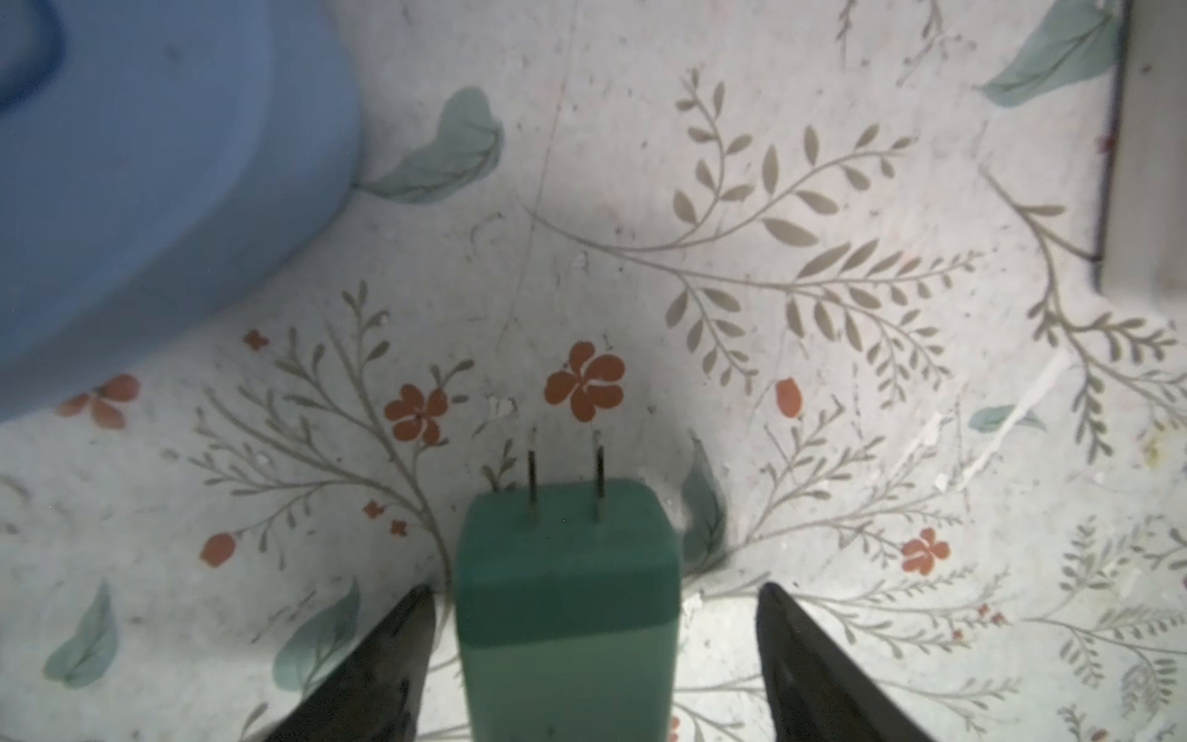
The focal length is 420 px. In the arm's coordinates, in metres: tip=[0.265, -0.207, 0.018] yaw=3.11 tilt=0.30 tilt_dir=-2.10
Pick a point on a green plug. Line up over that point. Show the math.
Green plug: pixel (566, 552)
Where the gripper would land: (591, 612)
Offset right in the image ≈ -0.007 m
Offset up in the image ≈ 0.024 m
Image right, in the arm's axes = (cos(yaw), sin(yaw)) = (cos(3.11), sin(3.11)) = (-1.000, 0.032)
Image up, in the arm's axes = (-sin(yaw), cos(yaw)) = (-0.032, -1.000)
Move = offset right · image right + offset up · image up = -0.007 · (-1.000, 0.032) + 0.024 · (-0.032, -1.000) = (0.006, -0.024) m
Target = tip + move = (0.265, -0.207) + (0.006, -0.024) = (0.271, -0.231) m
Distance to move = √(0.006² + (-0.024)²) = 0.025 m
Already lined up (within 0.02 m)? 0.025 ≥ 0.02, so no
